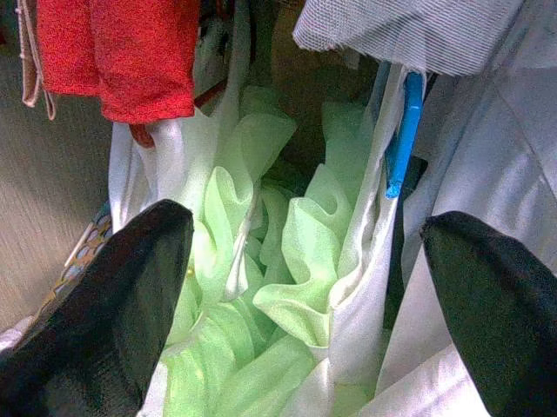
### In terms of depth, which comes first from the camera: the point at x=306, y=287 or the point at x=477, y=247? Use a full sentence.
When the point at x=306, y=287 and the point at x=477, y=247 are compared by distance to the camera, the closer is the point at x=477, y=247.

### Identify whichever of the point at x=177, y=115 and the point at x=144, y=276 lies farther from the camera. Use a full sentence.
Between the point at x=177, y=115 and the point at x=144, y=276, the more distant from the lens is the point at x=177, y=115.

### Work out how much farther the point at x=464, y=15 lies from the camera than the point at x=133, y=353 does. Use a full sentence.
The difference in camera distance, the point at x=464, y=15 minus the point at x=133, y=353, is 5.8 cm.

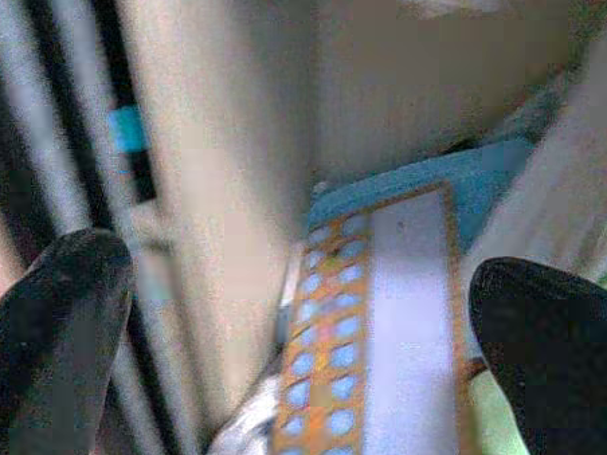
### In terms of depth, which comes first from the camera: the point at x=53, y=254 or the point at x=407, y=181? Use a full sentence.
When the point at x=53, y=254 and the point at x=407, y=181 are compared by distance to the camera, the closer is the point at x=53, y=254.

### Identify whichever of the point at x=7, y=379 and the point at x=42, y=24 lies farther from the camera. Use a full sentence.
Between the point at x=7, y=379 and the point at x=42, y=24, the more distant from the lens is the point at x=42, y=24.

